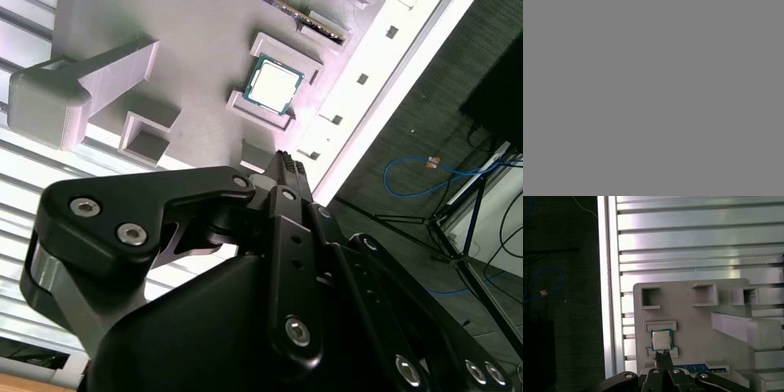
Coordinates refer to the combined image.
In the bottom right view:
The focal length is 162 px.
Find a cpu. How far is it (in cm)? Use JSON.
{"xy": [661, 339], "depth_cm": 28.2}
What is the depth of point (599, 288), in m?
1.17
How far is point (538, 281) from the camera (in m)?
1.17
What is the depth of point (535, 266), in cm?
117.6
